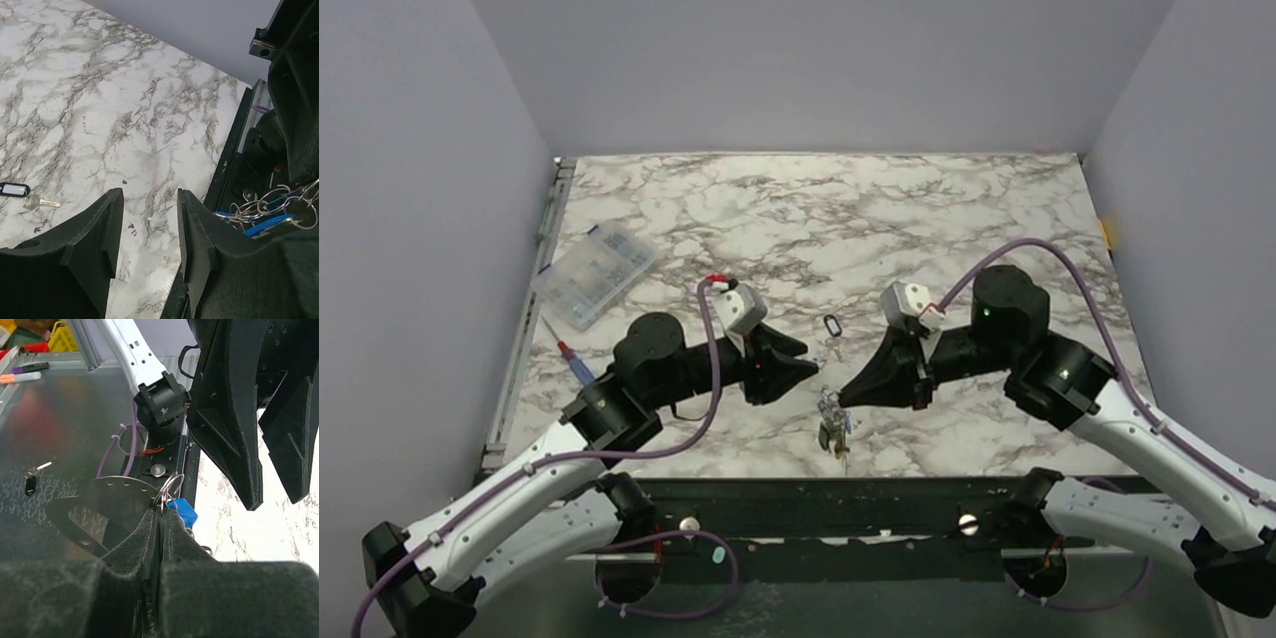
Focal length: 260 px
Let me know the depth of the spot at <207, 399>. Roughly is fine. 7 inches
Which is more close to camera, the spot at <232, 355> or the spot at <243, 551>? the spot at <232, 355>
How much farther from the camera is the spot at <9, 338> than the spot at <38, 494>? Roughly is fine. 53 inches
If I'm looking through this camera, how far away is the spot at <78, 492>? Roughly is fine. 21 inches
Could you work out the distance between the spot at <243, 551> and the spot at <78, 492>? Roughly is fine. 13 inches
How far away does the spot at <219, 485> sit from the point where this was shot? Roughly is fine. 19 inches
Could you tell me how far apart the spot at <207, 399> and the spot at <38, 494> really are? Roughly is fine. 19 inches
